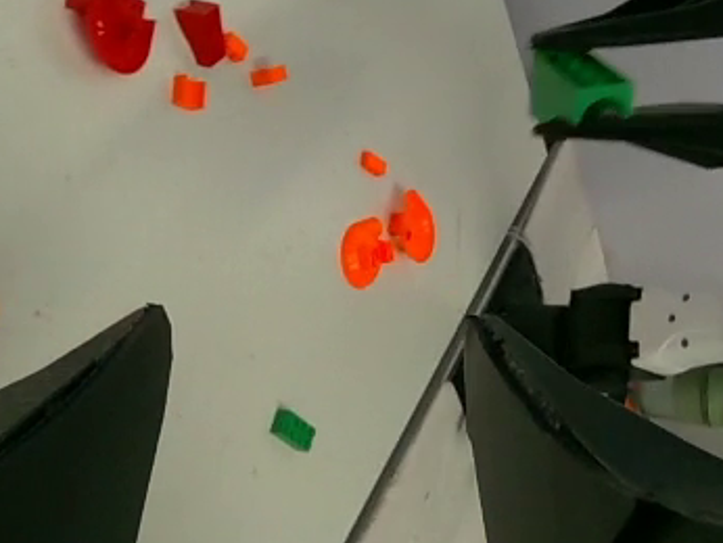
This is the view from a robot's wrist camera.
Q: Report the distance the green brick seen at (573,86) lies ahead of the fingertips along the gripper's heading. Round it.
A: 9 centimetres
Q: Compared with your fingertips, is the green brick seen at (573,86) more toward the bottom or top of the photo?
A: top
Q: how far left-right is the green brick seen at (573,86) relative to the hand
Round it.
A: right: 7 centimetres
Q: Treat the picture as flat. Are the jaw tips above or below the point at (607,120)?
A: below
